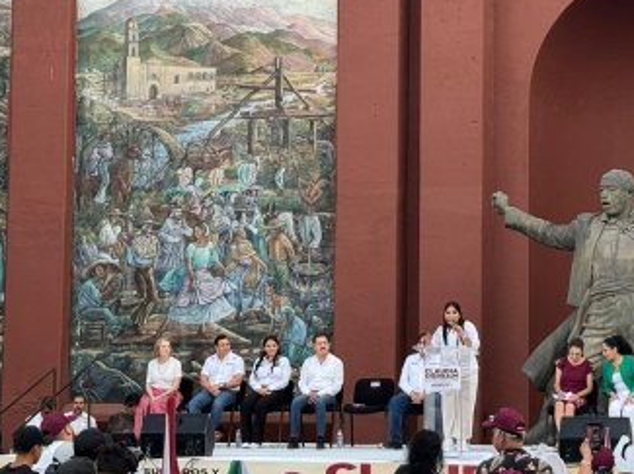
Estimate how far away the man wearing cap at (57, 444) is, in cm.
1166.4
